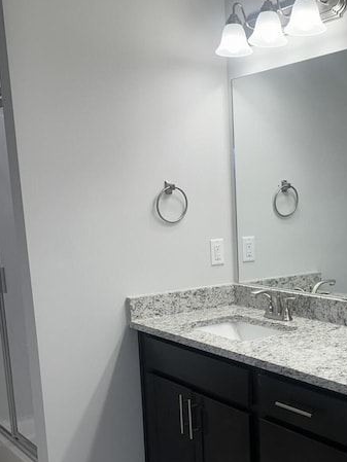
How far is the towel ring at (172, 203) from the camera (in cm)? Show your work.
Edges: (169, 181), (169, 226)
Real size ≈ 18.6 cm
Size in the image = 226 − 181 = 45 px
Focal length ≈ 630 px
Distance = focal length × real size / size in the image = 630 × 18.6 / 45 = 260.4 cm
